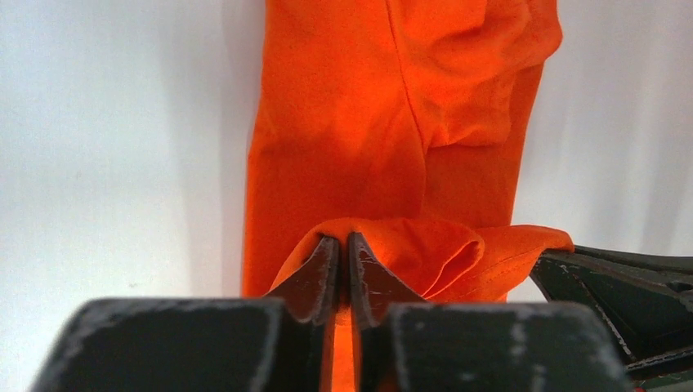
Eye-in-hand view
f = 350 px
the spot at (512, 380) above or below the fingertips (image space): Below.
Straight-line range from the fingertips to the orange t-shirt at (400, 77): 4 inches.
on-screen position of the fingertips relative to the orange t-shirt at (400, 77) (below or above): Below.
